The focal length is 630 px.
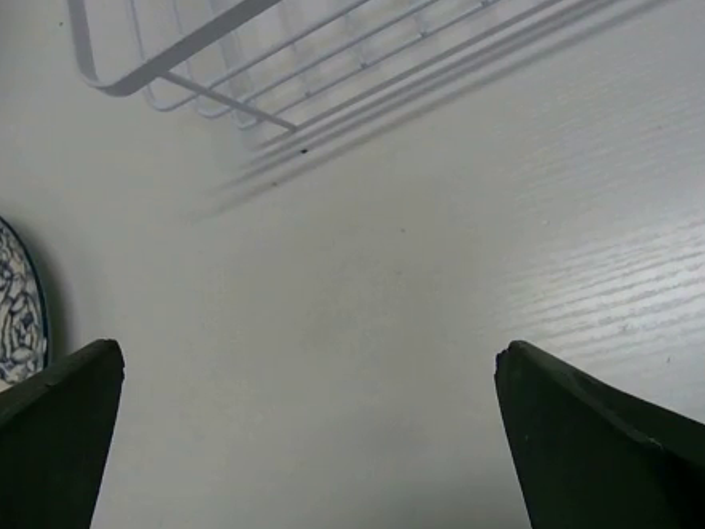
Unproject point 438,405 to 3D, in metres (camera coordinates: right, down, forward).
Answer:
(0.037, 0.061, 0.274)

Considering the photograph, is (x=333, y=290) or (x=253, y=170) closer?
(x=333, y=290)

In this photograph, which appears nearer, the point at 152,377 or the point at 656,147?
the point at 656,147

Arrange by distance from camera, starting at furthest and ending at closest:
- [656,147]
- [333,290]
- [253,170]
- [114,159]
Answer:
[114,159] > [253,170] > [333,290] > [656,147]

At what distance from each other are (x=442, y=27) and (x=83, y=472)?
25.2 cm

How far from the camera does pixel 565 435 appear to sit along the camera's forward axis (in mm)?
111

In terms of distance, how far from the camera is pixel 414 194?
293mm

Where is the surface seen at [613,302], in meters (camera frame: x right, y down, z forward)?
(0.103, 0.015, 0.254)

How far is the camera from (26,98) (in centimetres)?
41.2

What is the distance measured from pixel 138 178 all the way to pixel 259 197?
0.086 meters

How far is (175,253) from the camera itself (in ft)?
1.121

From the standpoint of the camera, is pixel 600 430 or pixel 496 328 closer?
pixel 600 430

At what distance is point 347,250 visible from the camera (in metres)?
0.302

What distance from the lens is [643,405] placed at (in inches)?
4.04

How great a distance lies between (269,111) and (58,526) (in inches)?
10.18

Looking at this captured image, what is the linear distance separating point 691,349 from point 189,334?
0.231 m

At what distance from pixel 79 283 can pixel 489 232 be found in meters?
0.241

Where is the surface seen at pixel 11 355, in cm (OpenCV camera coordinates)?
(-21.1, 5.7, 37.7)

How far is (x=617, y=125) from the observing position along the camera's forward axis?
0.263 metres

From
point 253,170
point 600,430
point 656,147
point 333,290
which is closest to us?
point 600,430

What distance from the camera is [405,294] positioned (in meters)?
0.287

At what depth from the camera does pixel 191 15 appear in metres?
0.365

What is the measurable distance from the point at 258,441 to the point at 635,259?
0.616 feet
